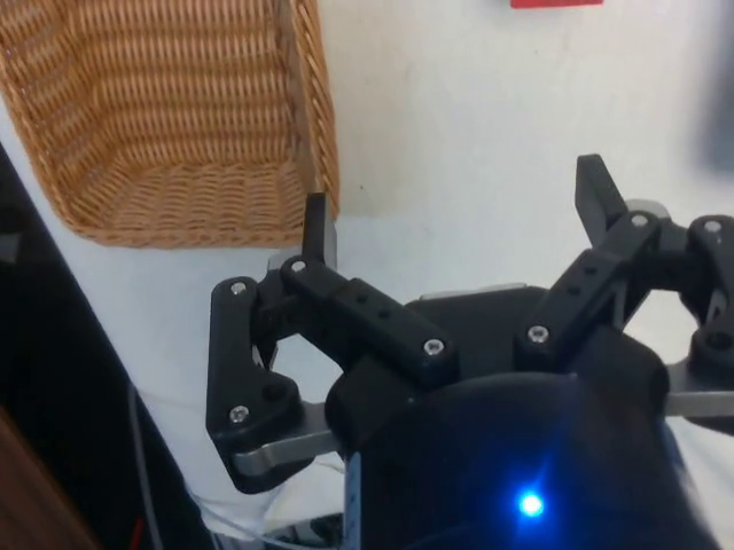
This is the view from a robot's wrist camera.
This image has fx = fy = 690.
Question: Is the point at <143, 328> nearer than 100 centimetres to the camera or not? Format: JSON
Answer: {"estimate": true}

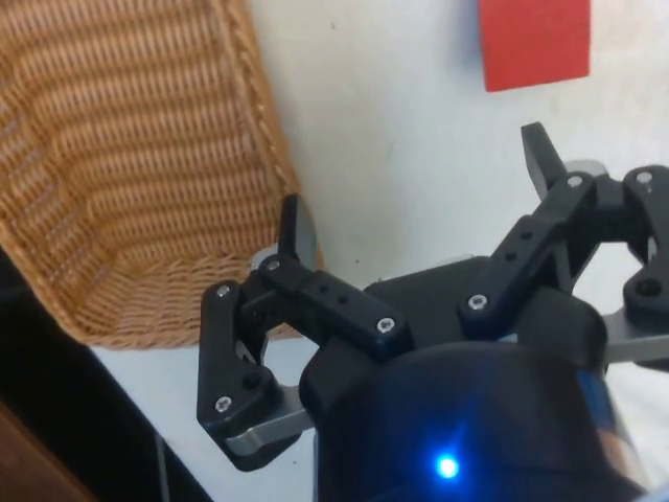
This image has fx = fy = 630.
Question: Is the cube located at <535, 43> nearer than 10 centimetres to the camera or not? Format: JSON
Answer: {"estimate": false}

